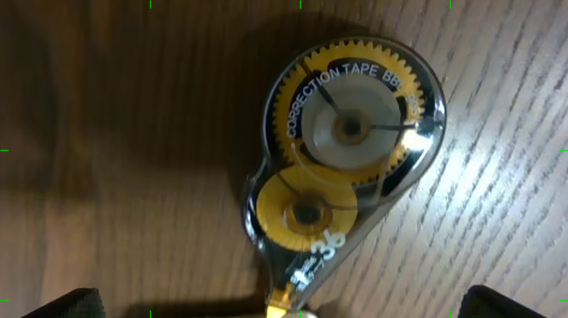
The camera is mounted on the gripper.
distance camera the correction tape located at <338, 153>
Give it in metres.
0.106
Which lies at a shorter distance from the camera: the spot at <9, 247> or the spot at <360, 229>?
spot at <360, 229>
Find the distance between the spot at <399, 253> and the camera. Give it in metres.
0.132
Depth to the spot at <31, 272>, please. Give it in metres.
0.137
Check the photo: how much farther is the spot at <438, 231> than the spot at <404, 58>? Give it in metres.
0.029
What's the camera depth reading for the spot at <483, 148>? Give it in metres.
0.117
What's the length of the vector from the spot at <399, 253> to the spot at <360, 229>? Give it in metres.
0.029
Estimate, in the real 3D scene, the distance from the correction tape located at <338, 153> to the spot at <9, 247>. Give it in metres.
0.120
